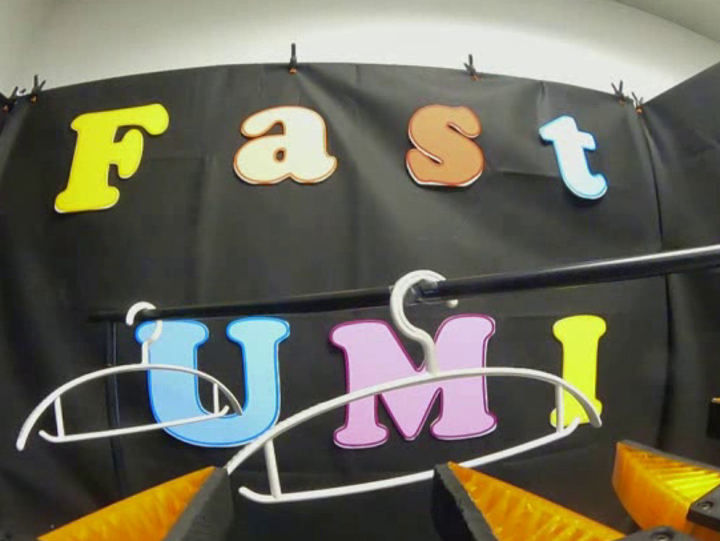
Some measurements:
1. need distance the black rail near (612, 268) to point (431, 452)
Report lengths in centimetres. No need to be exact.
They're about 58 cm apart.
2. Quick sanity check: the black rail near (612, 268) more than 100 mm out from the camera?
yes
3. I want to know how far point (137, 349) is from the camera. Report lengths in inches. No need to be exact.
Its depth is about 28 in.
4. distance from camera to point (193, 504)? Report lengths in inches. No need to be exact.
That's 4 in.
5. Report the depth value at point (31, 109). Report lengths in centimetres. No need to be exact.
I'd say 86 cm.
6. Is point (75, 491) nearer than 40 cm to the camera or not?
no
